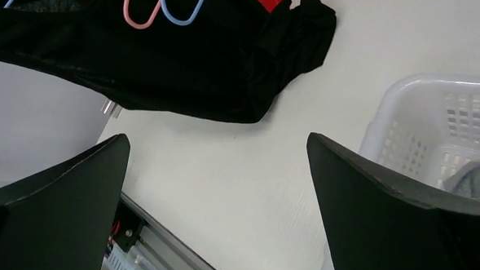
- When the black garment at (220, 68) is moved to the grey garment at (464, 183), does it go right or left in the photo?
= right
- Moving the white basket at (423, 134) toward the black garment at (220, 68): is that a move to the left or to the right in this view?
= left
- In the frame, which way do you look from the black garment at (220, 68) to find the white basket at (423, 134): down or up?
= down
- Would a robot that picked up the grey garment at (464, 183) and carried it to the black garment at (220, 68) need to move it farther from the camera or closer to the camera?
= farther
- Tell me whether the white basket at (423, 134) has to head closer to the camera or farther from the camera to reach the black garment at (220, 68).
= farther
